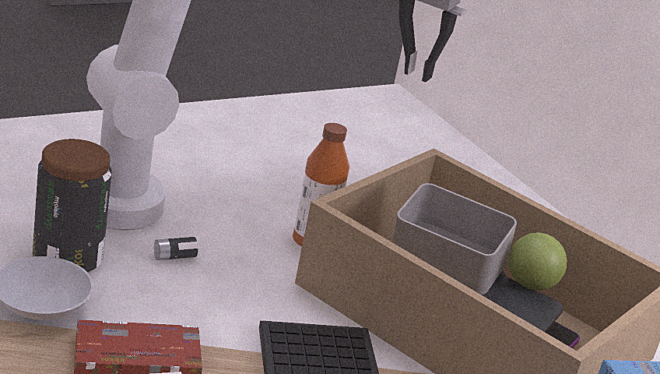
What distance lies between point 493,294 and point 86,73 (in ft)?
6.999

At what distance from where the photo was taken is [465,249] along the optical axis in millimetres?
1374

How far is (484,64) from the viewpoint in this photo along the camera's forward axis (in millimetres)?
1861

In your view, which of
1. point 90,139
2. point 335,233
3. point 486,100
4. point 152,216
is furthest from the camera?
point 486,100

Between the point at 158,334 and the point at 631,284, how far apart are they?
58.4 cm

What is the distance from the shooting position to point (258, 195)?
1634mm

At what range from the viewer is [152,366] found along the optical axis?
1234 millimetres

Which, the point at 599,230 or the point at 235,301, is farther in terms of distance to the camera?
the point at 599,230

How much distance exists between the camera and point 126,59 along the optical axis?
4.626 feet

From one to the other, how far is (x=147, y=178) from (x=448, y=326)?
0.450 metres

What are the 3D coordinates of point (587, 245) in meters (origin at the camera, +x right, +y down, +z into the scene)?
(0.324, 0.073, 1.460)

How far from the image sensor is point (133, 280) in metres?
1.403

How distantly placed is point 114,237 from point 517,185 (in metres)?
0.658

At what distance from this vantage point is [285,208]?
1.616m

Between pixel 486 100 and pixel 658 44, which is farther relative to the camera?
pixel 486 100

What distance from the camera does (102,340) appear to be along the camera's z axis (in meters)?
1.254

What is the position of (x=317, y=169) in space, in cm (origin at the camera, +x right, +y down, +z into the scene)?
(-1.6, -2.2, 148.1)
